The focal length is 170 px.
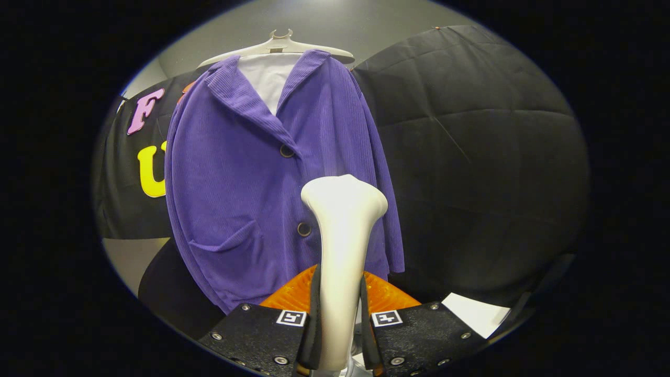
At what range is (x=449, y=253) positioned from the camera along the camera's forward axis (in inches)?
21.18

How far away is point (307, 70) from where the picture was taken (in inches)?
8.23

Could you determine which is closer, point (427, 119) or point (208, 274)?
point (208, 274)

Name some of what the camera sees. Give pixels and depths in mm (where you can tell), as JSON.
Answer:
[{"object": "dark buttons", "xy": [287, 151], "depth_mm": 221}, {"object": "purple ribbed jacket", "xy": [246, 183], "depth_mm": 213}, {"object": "pale hanger", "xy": [277, 46]}]

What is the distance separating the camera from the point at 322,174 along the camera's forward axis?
239 mm

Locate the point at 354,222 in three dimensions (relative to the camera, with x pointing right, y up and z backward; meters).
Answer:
(0.012, -0.025, -0.135)

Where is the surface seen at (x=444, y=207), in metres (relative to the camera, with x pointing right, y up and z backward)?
(0.384, -0.052, -0.547)

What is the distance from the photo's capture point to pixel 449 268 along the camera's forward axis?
1.755ft

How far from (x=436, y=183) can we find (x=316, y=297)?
2.012 feet

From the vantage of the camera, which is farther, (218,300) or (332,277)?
(218,300)

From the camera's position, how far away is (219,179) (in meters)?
0.196

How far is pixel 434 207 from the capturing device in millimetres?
588

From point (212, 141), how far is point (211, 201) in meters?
0.099

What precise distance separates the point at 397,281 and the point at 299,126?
93.6 centimetres

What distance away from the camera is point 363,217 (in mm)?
140

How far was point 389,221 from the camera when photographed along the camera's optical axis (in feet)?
1.024

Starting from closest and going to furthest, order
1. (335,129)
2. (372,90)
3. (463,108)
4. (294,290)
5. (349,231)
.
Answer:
(294,290) → (349,231) → (335,129) → (463,108) → (372,90)

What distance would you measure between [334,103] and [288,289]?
0.948ft
